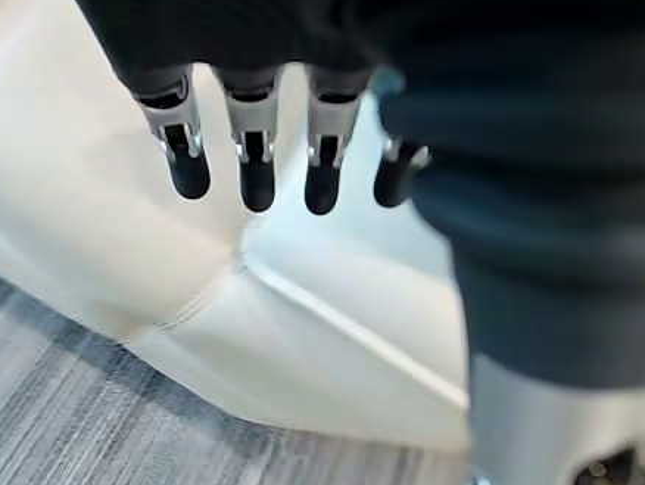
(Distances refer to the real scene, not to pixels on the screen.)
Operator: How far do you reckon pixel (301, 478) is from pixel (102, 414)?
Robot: 30.6 cm
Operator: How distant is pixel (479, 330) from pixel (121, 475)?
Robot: 65.0 cm
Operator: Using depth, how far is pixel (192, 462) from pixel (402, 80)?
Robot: 67.0 cm
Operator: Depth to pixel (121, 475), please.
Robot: 57.2 cm
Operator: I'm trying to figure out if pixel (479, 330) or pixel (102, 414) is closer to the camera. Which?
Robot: Pixel (479, 330)
